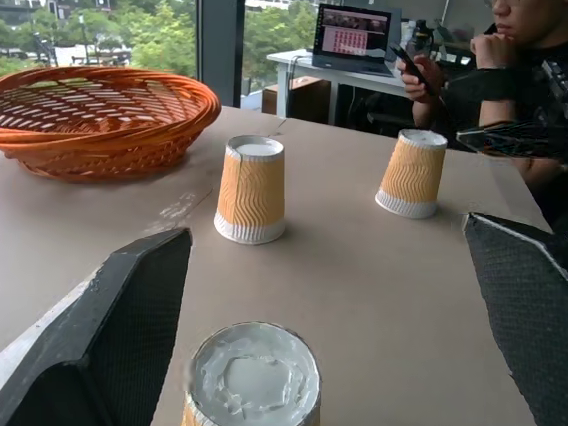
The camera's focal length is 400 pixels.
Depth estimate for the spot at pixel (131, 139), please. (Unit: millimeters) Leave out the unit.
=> 367
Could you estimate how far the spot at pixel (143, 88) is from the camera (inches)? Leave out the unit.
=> 22.2
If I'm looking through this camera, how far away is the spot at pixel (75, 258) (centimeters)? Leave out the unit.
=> 31.8
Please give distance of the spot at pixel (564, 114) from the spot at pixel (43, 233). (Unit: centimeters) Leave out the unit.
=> 43.6
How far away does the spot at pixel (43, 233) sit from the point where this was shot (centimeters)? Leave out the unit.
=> 34.2
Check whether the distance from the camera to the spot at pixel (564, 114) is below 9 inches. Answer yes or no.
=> No.
